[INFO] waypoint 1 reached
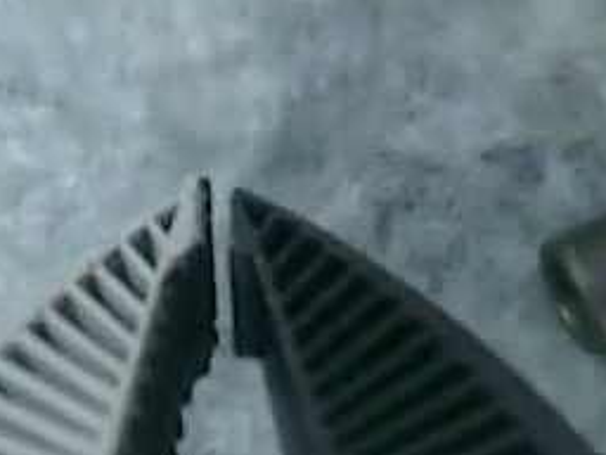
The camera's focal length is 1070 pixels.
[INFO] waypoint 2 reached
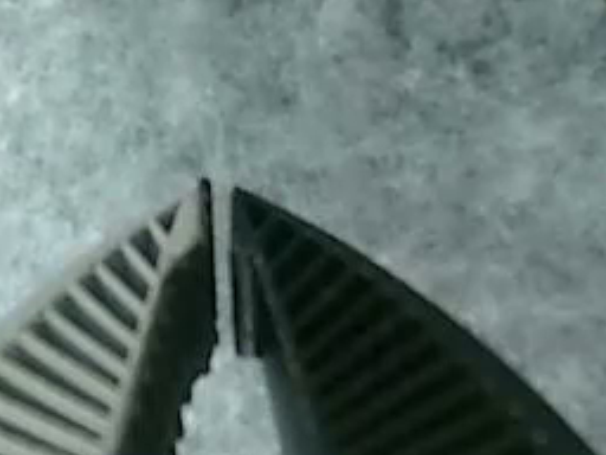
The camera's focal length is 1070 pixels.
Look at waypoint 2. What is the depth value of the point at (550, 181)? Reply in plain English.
12.8 cm from the camera.

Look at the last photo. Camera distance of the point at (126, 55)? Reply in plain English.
Roughly 12.5 cm.

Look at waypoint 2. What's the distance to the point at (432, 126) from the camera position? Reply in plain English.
Maybe 12.7 cm.

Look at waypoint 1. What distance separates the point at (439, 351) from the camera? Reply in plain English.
9.9 cm or so.

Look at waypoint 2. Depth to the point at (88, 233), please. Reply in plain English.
It's roughly 13.4 cm from the lens.

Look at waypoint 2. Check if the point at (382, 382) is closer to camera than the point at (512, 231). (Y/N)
Y

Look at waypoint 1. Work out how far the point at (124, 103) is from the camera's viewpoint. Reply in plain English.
Close to 15.3 cm.

